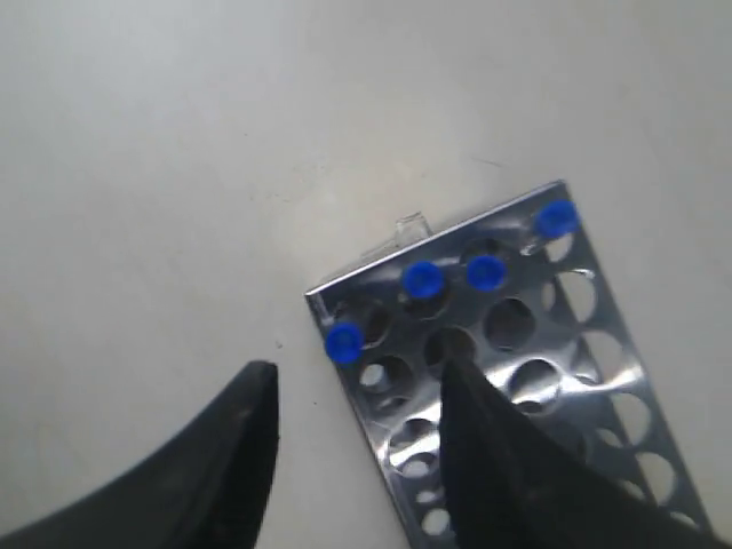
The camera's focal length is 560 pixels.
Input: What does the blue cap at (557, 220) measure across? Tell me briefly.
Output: Around 1.4cm across.
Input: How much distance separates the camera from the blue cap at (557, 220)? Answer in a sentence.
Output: It's roughly 18.5cm from the lens.
